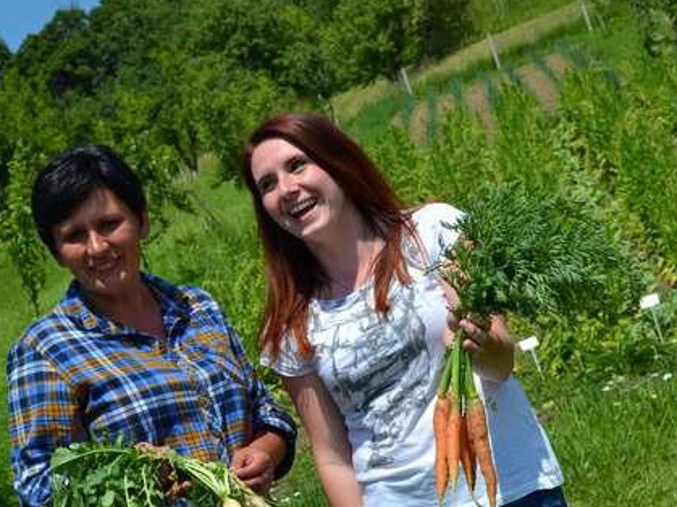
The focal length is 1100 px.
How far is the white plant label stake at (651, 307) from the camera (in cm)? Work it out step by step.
Edges: (655, 292), (661, 343)
Physical size ≈ 22.5 cm
Apparent size = √((661 - 655)² + (343 - 292)²) = 51 px
Distance = focal length × physical size / apparent size = 1100 × 22.5 / 51 = 485.3 cm
